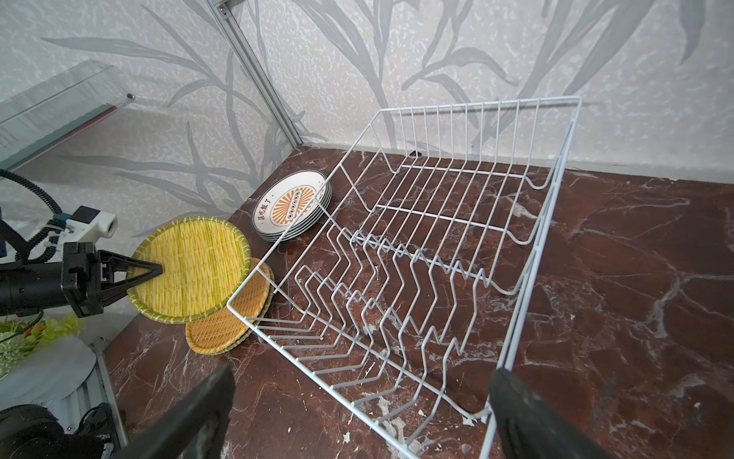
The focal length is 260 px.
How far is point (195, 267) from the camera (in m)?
0.434
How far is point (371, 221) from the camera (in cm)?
51.9
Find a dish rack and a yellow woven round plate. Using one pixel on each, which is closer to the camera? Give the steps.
Dish rack: at (406, 287), depth: about 40.3 cm
Yellow woven round plate: at (200, 247), depth: about 44.9 cm
Depths: 40.3 < 44.9
Closer to the camera: dish rack
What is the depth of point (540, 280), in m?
0.340
